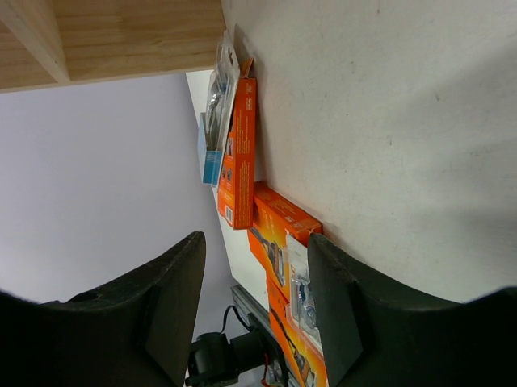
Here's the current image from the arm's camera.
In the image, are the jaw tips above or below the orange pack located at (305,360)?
above
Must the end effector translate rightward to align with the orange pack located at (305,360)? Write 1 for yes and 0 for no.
1
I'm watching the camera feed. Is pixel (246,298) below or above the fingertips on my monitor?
below
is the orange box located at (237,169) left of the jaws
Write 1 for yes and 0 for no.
1
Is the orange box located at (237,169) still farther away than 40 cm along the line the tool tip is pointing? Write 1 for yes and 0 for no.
0
